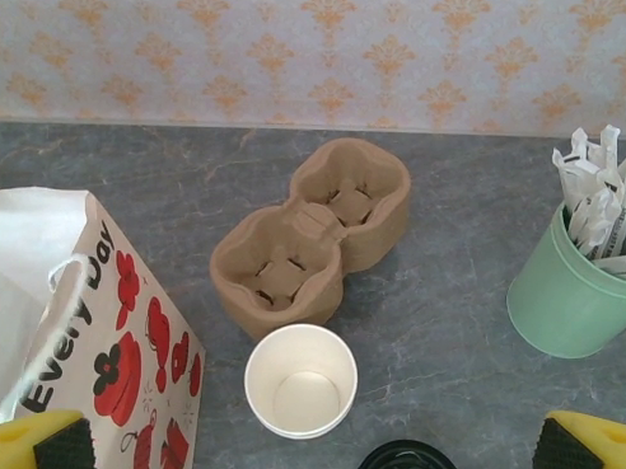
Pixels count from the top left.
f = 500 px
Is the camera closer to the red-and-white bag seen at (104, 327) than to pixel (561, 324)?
Yes.
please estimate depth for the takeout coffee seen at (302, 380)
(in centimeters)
46 cm.
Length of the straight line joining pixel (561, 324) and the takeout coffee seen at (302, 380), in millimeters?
241 mm.
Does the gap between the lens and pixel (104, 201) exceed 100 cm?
No.
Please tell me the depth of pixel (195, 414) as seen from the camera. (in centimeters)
46 cm.
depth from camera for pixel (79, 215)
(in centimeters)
30 cm.
